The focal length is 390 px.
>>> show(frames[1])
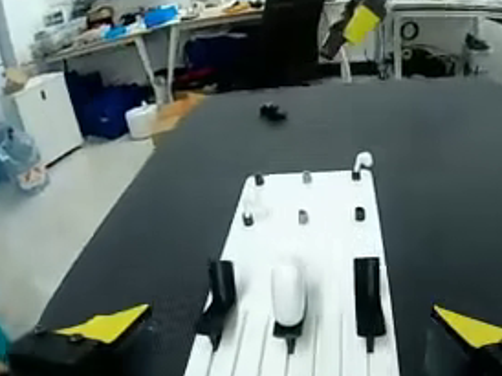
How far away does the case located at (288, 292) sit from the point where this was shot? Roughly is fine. 11 inches
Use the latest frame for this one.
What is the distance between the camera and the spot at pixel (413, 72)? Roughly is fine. 103 inches
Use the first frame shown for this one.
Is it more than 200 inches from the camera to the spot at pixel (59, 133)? No
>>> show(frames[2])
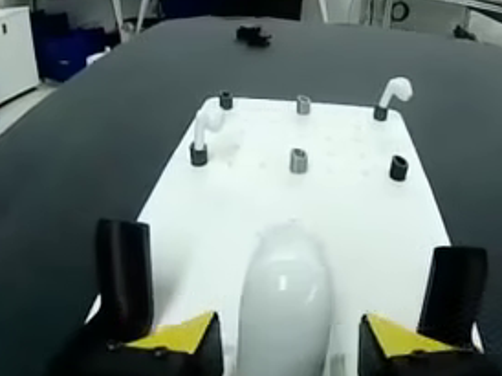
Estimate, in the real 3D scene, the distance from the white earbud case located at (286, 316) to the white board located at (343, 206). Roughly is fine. 5 inches
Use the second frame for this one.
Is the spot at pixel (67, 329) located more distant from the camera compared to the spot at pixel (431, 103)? No
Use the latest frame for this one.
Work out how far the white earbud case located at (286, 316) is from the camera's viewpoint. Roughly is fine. 3 inches
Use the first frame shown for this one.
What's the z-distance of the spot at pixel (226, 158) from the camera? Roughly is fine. 23 inches
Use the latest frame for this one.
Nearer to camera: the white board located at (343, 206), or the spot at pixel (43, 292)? The spot at pixel (43, 292)
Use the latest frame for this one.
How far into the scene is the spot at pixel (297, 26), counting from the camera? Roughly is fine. 23 inches
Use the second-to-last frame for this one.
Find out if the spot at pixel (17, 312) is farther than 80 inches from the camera No
